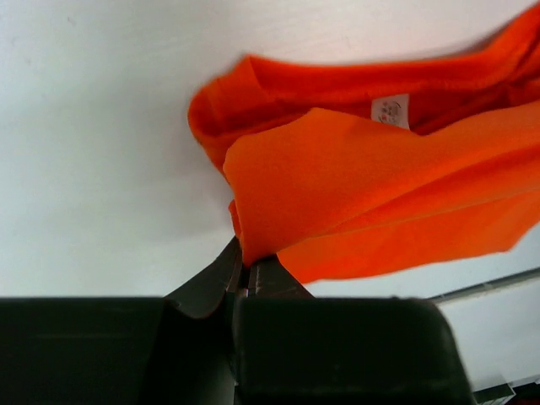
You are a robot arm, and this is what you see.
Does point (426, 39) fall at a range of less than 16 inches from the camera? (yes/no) Yes.
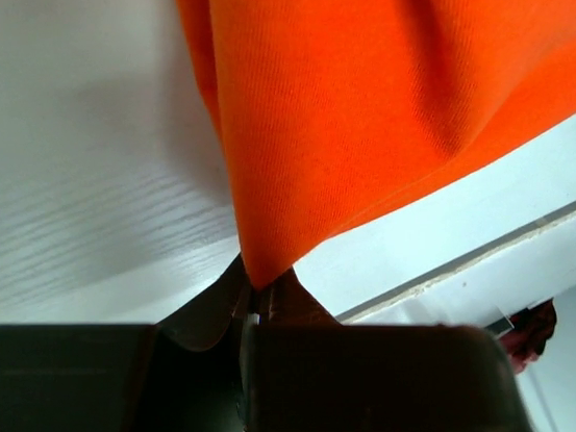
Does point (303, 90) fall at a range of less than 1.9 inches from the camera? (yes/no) No.
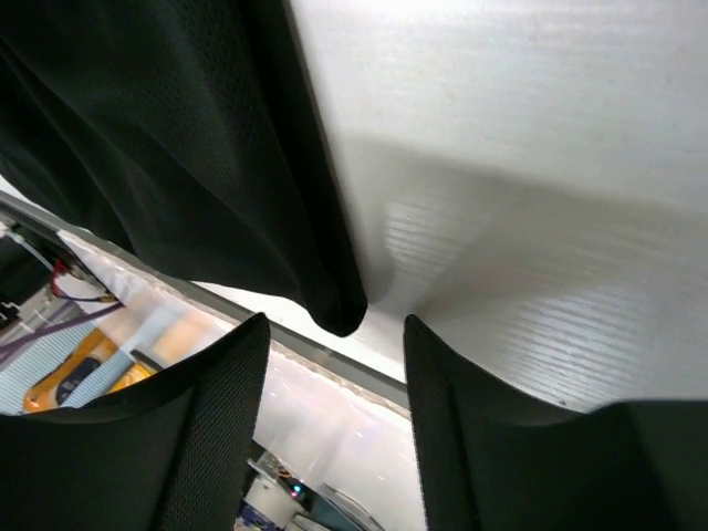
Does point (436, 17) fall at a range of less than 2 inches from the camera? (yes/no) No.
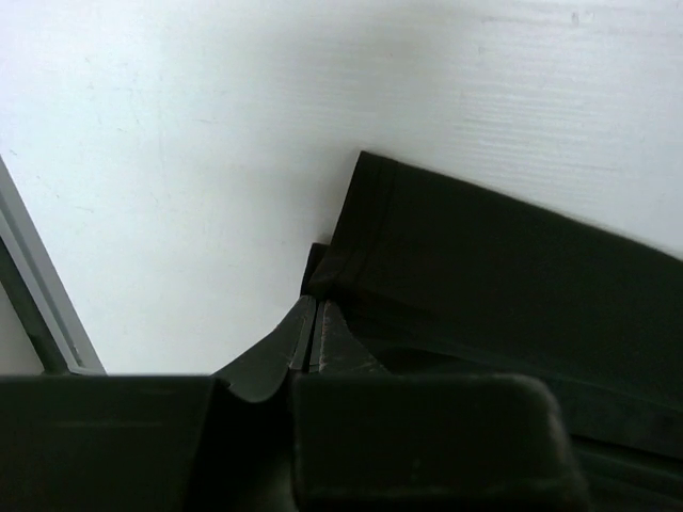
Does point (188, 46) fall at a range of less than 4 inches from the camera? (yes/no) No.
